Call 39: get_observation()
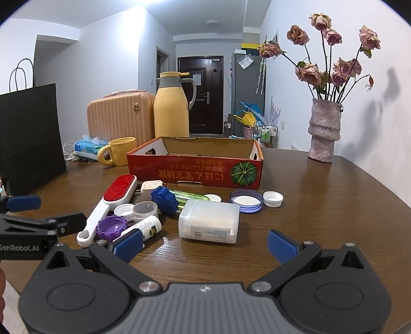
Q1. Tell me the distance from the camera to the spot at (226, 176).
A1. Somewhere near 16.6 inches.

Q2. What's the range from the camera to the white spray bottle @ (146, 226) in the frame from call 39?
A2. It's roughly 10.4 inches from the lens.

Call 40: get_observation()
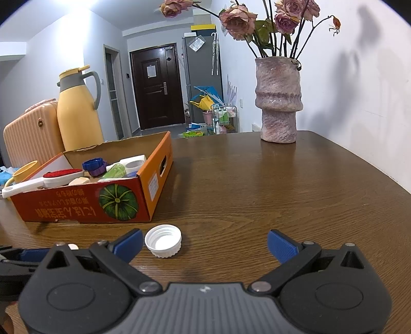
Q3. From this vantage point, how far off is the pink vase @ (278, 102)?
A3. That's 16.8 inches.

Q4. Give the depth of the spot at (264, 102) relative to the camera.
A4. It's about 17.8 inches away.

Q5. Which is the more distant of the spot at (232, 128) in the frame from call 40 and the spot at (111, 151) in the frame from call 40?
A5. The spot at (232, 128) in the frame from call 40, it's more distant.

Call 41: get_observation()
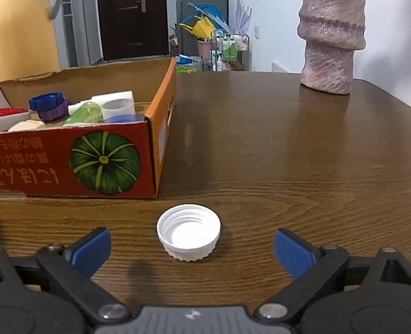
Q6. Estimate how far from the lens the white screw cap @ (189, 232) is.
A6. It's 6.9 inches away.

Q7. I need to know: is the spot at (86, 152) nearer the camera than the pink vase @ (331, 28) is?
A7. yes

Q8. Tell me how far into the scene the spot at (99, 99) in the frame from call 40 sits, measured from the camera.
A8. Looks like 18.4 inches.

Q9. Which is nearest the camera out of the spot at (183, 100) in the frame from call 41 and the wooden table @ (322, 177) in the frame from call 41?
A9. The wooden table @ (322, 177) in the frame from call 41 is closer to the camera.

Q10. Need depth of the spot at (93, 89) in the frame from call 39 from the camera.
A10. 100.5 inches or so.

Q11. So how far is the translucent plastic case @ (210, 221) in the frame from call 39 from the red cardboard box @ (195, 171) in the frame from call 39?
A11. My estimate is 7.5 inches.

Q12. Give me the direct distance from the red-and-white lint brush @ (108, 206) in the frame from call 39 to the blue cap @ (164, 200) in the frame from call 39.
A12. roughly 4.6 inches

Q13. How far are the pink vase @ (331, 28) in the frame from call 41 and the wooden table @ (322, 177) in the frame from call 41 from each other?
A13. The distance is about 12.1 inches.

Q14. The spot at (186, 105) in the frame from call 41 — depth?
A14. Estimated at 15.6 inches.

